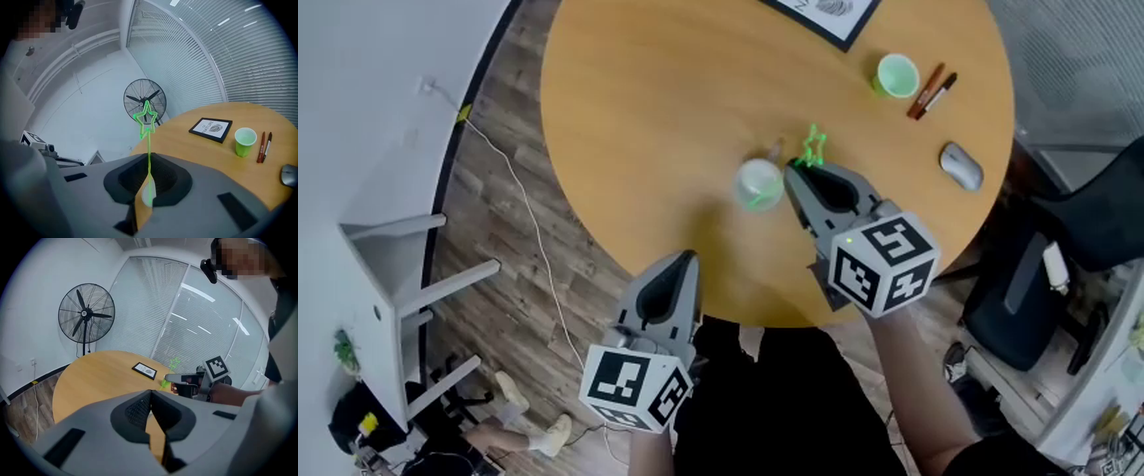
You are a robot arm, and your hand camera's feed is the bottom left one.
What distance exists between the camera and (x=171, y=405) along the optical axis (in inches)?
2.43

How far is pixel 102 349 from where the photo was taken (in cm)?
117.5

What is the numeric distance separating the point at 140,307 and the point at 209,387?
3.629ft

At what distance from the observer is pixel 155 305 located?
0.83 meters

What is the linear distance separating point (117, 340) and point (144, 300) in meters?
0.74

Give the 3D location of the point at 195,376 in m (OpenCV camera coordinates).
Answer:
(0.130, 0.058, 0.178)

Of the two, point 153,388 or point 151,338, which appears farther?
point 151,338

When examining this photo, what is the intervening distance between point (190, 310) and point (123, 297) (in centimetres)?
101.0

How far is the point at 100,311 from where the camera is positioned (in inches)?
27.96

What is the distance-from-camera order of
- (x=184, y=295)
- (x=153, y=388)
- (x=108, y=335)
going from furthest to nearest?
(x=108, y=335), (x=184, y=295), (x=153, y=388)

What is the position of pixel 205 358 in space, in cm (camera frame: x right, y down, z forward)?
(81.7, 2.7, 88.7)

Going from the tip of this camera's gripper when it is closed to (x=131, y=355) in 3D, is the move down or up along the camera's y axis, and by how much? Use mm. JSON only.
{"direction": "up", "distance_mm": 59}

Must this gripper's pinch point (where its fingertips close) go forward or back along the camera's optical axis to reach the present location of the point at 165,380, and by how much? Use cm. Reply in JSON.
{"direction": "forward", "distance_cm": 12.6}

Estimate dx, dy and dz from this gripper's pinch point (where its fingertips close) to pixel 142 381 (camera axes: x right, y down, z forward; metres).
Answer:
(-0.059, 0.127, 0.366)

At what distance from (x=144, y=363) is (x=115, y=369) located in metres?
0.33

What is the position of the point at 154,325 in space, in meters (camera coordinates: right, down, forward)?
(0.060, -0.420, 0.911)

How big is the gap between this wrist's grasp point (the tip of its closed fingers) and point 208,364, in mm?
158

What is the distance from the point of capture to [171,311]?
813 millimetres

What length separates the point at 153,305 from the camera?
0.83m

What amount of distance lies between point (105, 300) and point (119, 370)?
0.90m

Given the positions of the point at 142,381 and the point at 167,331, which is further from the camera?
the point at 167,331

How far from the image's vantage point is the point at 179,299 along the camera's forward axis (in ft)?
2.46

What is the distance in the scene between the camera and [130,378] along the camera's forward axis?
452 millimetres

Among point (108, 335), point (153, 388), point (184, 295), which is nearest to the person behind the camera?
point (153, 388)

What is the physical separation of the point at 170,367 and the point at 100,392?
3.036 ft

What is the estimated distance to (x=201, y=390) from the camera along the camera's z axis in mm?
147

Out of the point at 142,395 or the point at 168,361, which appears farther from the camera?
the point at 168,361
